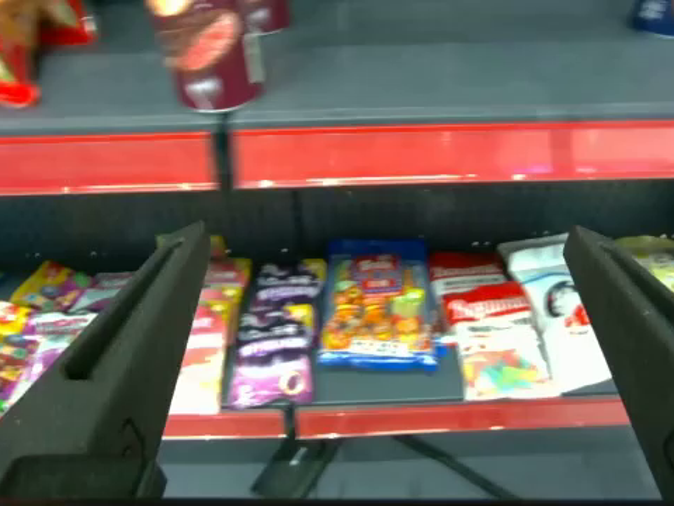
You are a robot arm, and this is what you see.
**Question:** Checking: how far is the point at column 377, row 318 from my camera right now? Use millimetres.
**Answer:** The camera is 653 mm from the point at column 377, row 318.

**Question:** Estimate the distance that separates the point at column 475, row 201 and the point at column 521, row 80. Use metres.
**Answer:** The distance is about 0.378 m.

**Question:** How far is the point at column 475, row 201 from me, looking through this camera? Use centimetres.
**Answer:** 72.2 cm or so.

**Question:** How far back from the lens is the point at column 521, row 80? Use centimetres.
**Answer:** That's 35.6 cm.

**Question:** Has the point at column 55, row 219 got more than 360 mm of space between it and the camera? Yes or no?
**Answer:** yes

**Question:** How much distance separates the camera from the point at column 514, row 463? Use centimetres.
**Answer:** About 91.0 cm.

